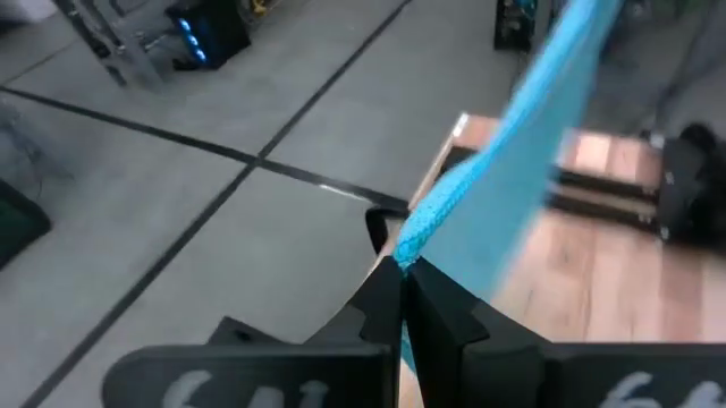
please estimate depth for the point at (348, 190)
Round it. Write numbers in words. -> one hundred eighty-seven centimetres
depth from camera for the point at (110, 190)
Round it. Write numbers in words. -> two hundred twenty-three centimetres
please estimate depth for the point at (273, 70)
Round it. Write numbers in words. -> two hundred eighty-five centimetres
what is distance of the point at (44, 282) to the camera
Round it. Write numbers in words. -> one hundred eighty-five centimetres
